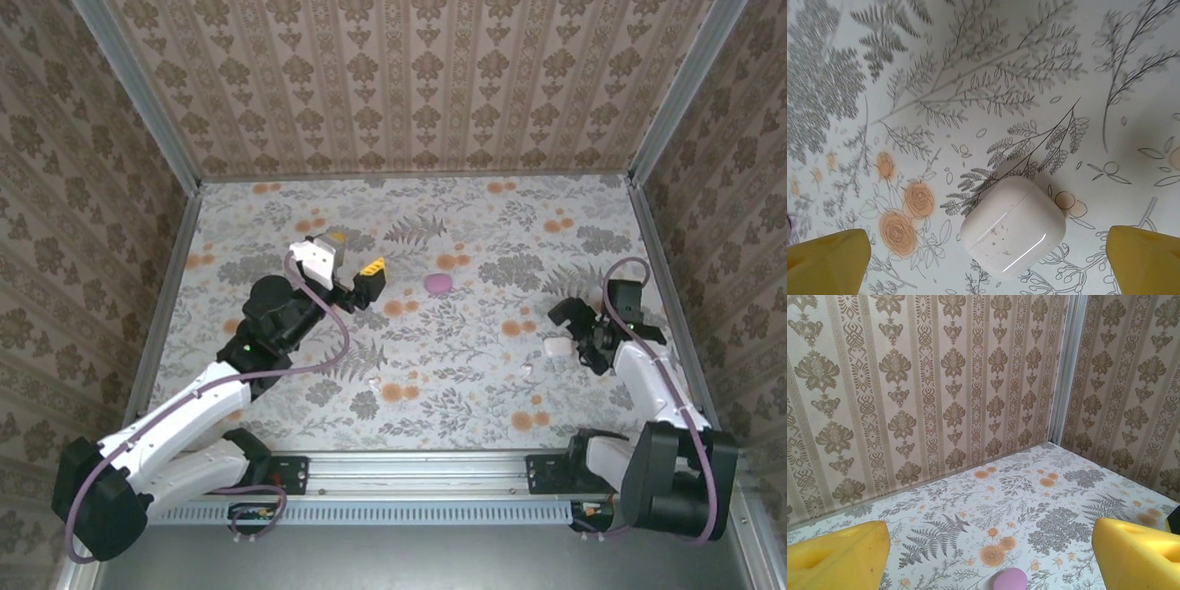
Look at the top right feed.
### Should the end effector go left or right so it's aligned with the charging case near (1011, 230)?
right

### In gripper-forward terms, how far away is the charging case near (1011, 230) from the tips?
2.5 cm or so.

